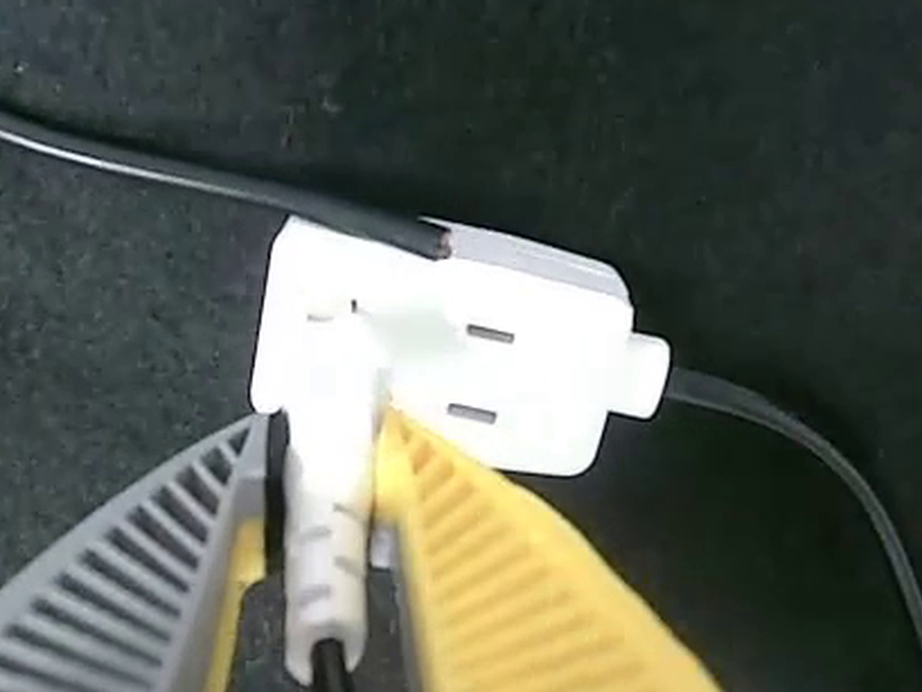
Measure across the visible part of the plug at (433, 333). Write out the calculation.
Real size ≈ 5.9 cm
Opposite edges: (265, 294), (660, 388)
Apparent size = √((660 - 265)² + (388 - 294)²) = 406 px
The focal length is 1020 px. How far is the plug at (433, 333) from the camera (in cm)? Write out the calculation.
Depth = focal length × real size / apparent size = 1020 × 5.9 / 406 = 14.8 cm
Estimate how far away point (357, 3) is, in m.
0.157
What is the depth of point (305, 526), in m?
0.119
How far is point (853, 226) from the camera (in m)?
0.165
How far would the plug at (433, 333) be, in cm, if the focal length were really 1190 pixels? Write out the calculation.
Depth = focal length × real size / apparent size = 1190 × 5.9 / 406 = 17.3 cm
